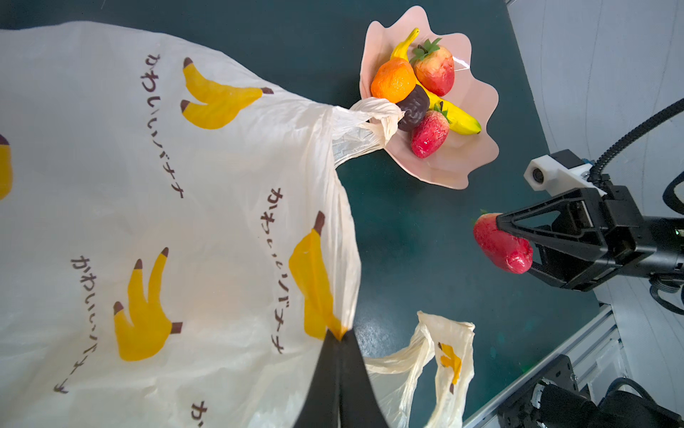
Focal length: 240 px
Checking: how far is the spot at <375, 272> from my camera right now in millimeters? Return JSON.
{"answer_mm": 340}
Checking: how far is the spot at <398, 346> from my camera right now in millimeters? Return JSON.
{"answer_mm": 336}
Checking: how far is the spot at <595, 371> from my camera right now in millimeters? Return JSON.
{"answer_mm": 492}
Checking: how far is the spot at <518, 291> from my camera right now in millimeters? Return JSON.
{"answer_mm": 444}
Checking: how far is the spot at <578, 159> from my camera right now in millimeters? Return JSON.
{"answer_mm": 288}
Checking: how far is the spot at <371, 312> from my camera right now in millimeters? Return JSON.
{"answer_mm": 328}
